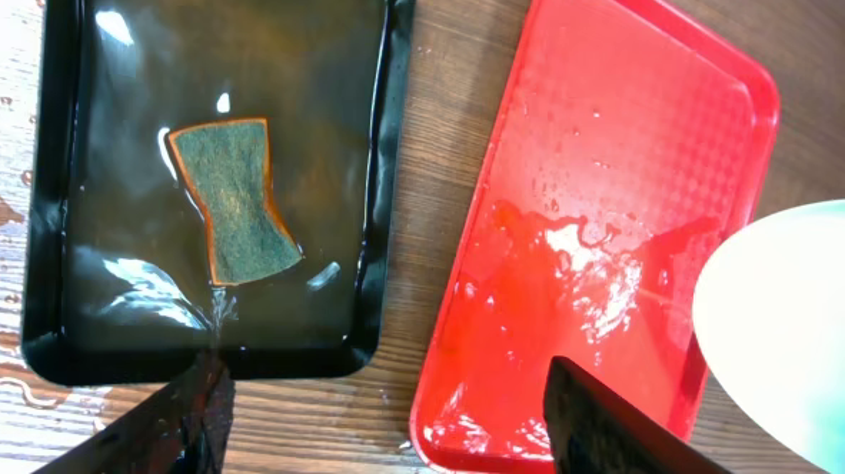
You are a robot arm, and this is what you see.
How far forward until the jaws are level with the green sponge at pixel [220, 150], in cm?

About 17.3 cm

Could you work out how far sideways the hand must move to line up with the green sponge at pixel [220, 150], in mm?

Left 91 mm

